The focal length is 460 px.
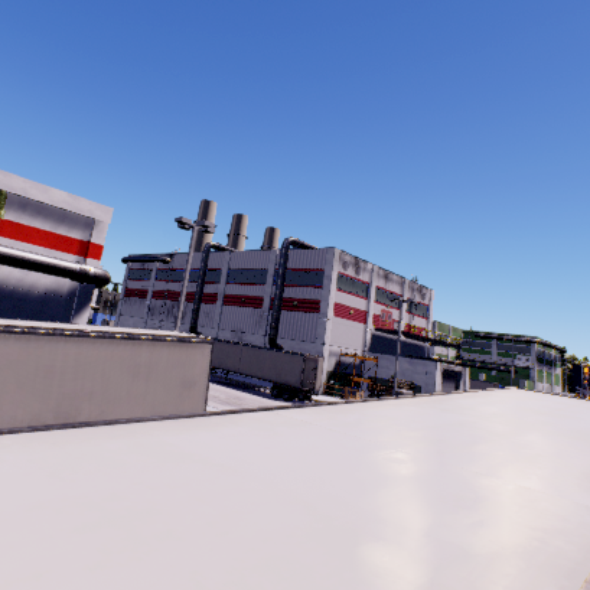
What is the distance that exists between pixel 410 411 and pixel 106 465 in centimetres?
386

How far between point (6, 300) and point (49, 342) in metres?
14.9

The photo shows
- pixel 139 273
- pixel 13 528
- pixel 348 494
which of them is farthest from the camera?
pixel 139 273

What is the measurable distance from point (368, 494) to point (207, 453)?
37.6 inches

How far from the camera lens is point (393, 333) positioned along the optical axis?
59.2m

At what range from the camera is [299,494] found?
8.05 ft

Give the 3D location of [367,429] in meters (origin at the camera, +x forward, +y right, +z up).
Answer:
(4.27, 0.59, -1.14)

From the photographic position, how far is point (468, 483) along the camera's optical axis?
3.06 metres

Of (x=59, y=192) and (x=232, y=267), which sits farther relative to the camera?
(x=232, y=267)

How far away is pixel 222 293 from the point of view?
5846 cm

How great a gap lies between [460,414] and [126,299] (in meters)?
73.1

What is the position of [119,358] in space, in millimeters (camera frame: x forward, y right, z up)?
(13386, -5224, -1848)

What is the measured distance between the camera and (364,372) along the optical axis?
177ft

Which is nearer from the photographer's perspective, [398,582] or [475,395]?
[398,582]

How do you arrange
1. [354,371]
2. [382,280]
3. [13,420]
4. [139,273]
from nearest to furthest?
[13,420]
[354,371]
[382,280]
[139,273]

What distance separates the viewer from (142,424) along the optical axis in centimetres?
333

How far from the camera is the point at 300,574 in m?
1.70

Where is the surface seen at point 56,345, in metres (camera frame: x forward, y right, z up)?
(11.90, -6.38, -1.34)

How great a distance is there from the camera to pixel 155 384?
568 inches

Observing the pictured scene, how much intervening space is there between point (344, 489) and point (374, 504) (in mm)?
194

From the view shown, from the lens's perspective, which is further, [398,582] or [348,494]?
[348,494]

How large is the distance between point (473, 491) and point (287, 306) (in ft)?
161

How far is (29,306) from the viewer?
24458 millimetres
